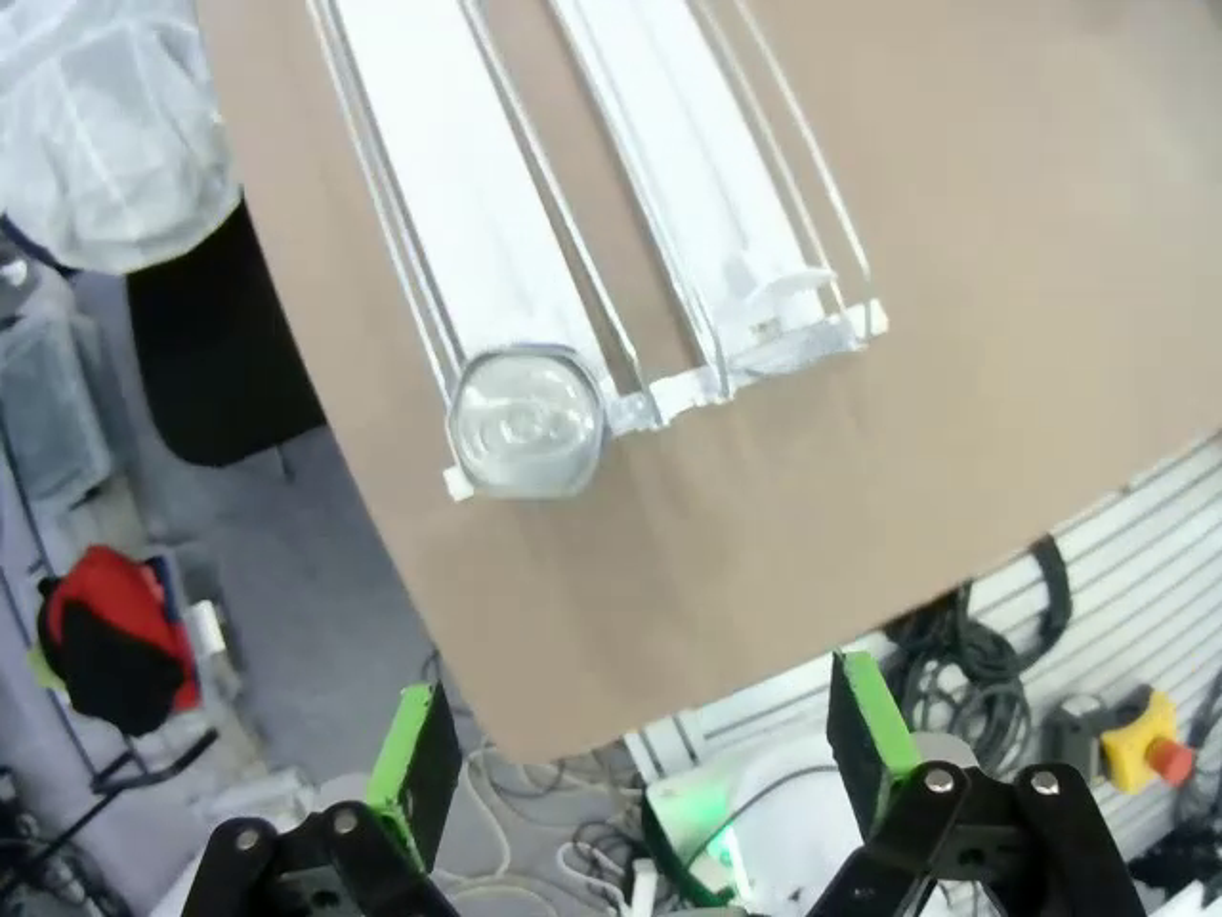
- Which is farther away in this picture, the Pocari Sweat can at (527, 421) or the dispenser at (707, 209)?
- The dispenser is deeper.
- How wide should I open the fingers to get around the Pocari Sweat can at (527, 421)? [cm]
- Something like 5.0 centimetres.
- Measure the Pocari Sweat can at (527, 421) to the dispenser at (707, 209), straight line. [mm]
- approx 187 millimetres
